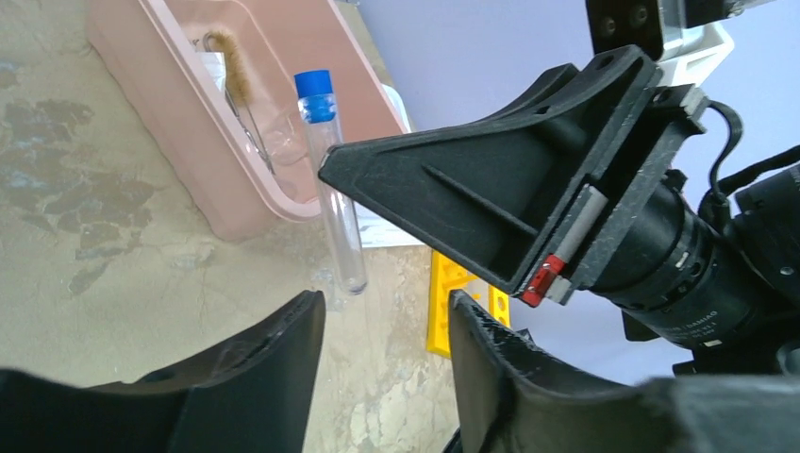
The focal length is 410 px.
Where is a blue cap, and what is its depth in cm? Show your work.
Position in the image: (312, 82)
Endpoints: (296, 86), (330, 81)
Size in the image = sqrt((330 - 296)^2 + (86 - 81)^2) = 34 px
Physical size: about 1.1 cm
Distance from the camera = focal length * physical size / size in the image = 410 * 1.1 / 34 = 13.3 cm
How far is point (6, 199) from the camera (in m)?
0.30
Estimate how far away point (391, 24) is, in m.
0.76
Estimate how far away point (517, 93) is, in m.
0.67
